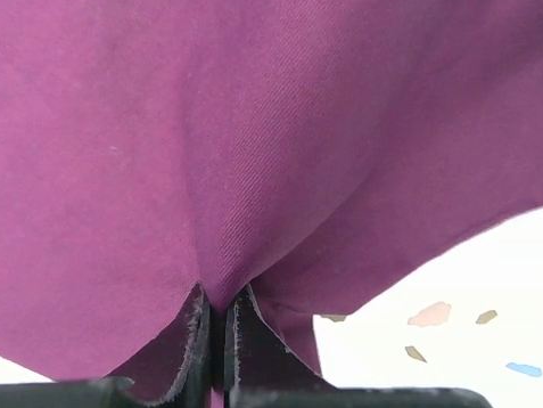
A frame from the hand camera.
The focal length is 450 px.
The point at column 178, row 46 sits 0.143 m from the camera.
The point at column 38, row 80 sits 0.158 m from the camera.
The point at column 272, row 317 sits 0.157 m from the camera.
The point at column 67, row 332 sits 0.186 m from the camera.
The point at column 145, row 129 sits 0.153 m from the camera.
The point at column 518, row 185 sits 0.166 m from the camera.
